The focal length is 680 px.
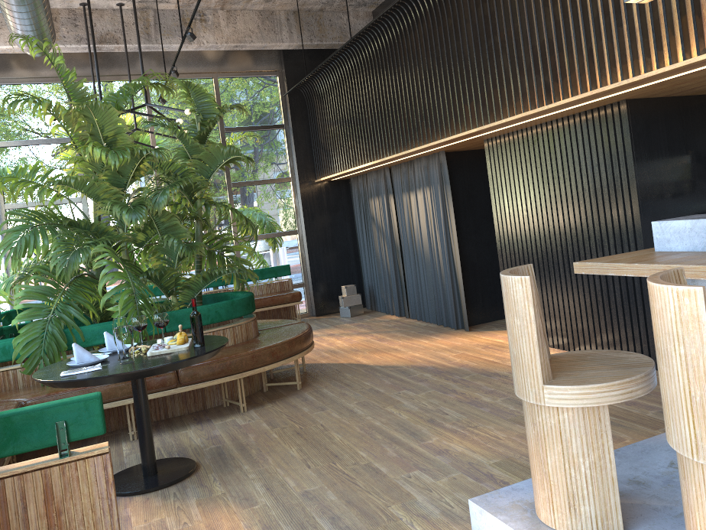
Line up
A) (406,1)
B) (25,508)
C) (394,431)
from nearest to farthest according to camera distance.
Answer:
(25,508)
(394,431)
(406,1)

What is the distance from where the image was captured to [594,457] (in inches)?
96.2

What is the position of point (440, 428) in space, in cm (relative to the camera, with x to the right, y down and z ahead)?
(57, 105, 440)

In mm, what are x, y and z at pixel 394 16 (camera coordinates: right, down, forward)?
(428, -2597, 6927)

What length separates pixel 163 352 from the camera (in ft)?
13.7

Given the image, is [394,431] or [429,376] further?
[429,376]

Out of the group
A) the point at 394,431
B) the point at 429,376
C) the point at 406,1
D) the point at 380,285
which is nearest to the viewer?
the point at 394,431

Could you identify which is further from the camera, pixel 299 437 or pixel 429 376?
pixel 429 376

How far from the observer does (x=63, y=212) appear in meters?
9.43

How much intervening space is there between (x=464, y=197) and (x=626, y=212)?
2.89 meters

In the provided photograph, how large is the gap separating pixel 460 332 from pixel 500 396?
8.72 ft

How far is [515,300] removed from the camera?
8.29 feet

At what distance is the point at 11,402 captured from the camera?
4.84 m

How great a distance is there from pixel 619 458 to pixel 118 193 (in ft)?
15.4

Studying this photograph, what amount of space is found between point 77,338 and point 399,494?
310 centimetres

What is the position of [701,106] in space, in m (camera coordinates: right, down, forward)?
(2.72, -1.23, 5.04)

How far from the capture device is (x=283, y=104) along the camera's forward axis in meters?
10.3

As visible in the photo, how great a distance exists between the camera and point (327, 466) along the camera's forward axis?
13.3 ft

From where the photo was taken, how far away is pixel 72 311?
216 inches

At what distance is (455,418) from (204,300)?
127 inches

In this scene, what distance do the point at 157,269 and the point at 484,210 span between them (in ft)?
12.4

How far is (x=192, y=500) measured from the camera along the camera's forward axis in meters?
3.87

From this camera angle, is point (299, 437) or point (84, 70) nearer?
point (299, 437)
